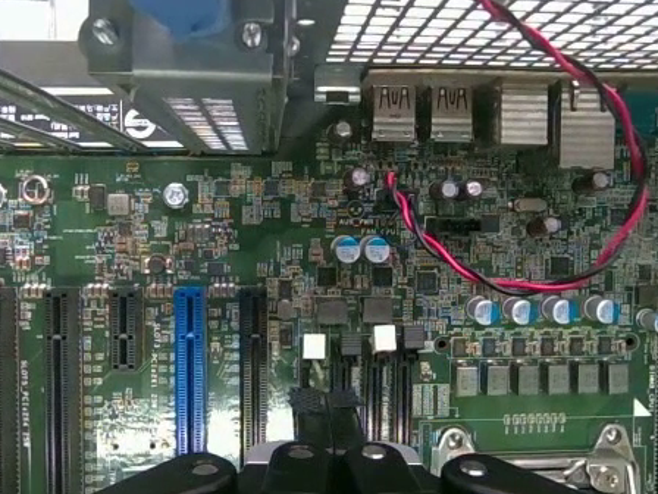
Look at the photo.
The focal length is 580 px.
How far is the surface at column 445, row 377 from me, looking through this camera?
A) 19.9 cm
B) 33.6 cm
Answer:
A
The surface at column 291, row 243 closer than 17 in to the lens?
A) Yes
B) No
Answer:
A
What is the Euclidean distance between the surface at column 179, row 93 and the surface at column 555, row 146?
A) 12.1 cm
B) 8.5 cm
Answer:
A
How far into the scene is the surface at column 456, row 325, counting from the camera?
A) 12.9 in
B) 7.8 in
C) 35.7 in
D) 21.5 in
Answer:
B
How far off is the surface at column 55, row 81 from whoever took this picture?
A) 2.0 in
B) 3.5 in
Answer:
B
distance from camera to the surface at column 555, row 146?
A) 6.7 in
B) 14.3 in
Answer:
A
